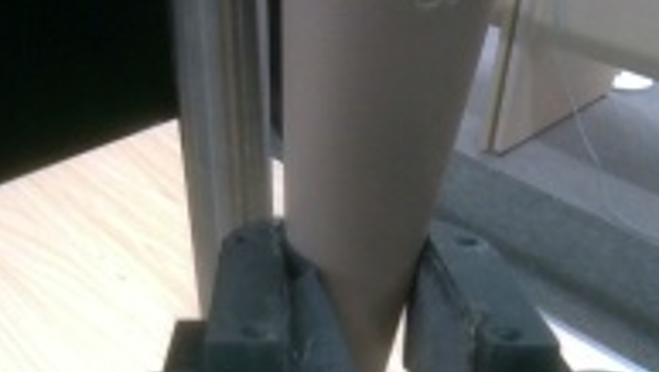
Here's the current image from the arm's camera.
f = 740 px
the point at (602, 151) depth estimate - 8ft
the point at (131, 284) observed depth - 2ft
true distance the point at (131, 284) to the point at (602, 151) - 7ft
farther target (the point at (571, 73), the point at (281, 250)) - the point at (571, 73)
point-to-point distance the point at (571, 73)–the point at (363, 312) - 8ft
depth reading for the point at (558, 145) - 8ft
